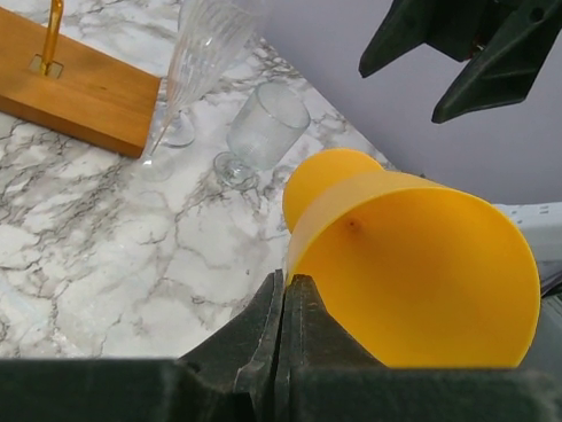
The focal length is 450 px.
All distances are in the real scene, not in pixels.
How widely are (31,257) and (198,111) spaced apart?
0.938 feet

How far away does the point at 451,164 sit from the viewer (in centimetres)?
77.7

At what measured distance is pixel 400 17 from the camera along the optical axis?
31.0 centimetres

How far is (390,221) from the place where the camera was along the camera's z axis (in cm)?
19.3

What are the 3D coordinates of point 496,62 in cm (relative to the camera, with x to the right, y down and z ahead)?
(13.7, -9.4, 27.9)

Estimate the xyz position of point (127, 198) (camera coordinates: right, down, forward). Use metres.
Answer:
(-0.147, -0.011, 0.443)

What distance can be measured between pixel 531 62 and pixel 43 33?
45.7cm

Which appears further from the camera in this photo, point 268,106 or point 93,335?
point 268,106

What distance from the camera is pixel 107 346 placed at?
1.152 ft

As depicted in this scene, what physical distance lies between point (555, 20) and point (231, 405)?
0.32 m

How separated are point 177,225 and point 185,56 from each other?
164mm

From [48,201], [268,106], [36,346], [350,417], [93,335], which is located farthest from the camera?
[268,106]

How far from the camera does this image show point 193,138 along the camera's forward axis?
1.783ft

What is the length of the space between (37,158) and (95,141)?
0.06 m

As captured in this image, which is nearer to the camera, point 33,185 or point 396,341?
point 396,341

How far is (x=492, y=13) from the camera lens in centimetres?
30.9

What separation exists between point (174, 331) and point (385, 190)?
30.5cm

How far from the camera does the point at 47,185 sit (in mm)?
407

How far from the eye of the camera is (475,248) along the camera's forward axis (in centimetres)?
16.0

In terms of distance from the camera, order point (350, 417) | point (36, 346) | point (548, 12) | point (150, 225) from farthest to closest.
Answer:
point (150, 225)
point (36, 346)
point (548, 12)
point (350, 417)

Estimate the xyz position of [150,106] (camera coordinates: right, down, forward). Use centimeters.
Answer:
(-14.0, -11.3, 50.1)

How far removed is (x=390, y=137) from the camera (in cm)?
80.4

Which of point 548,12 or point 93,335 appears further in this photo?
point 93,335
